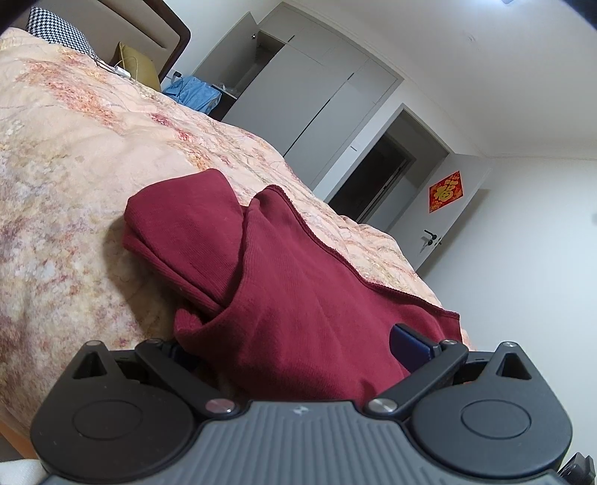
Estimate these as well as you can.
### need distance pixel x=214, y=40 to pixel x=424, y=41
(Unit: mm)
Approximately 2062 millimetres.

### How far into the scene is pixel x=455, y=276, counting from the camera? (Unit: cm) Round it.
Approximately 227 centimetres.

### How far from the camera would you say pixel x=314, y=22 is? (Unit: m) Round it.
Approximately 2.29 metres.

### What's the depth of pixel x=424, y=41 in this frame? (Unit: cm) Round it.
Approximately 191 centimetres.

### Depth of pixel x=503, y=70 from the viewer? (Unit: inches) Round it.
Approximately 57 inches.

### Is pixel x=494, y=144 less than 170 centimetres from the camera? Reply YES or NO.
NO.

